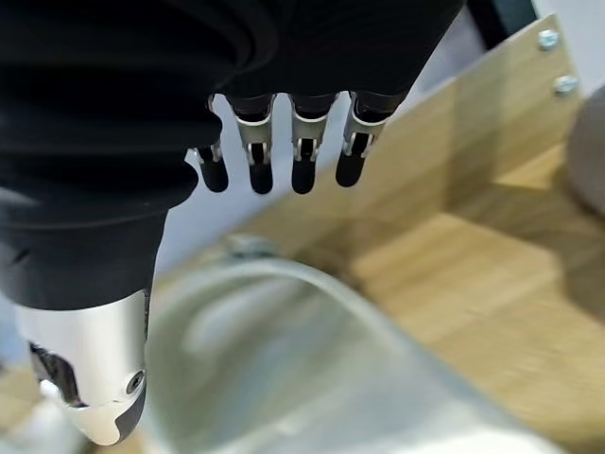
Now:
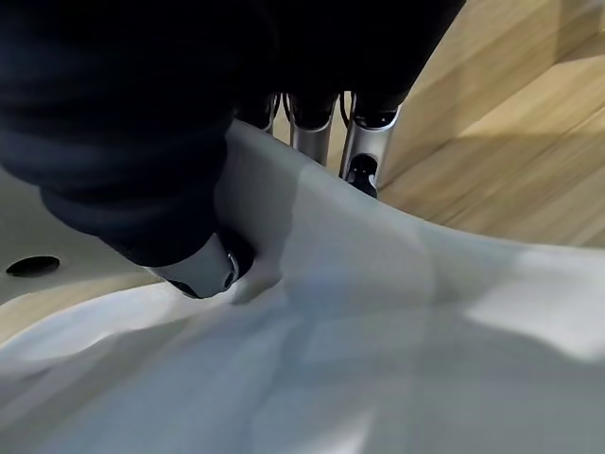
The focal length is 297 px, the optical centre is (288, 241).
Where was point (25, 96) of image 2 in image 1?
on the gripper
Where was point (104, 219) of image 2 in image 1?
on the gripper
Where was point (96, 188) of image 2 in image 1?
on the gripper
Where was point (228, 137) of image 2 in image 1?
moved
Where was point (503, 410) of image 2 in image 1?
out of view
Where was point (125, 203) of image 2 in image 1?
on the gripper
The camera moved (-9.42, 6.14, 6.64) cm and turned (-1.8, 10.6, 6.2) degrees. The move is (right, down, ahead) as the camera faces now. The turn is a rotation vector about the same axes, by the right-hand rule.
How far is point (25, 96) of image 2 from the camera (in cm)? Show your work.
Match in image 1: it moves with the camera, so can't triangulate
Depth ≈ 4.2 cm
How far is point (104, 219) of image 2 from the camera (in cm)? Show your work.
Match in image 1: it moves with the camera, so can't triangulate
Depth ≈ 6.2 cm
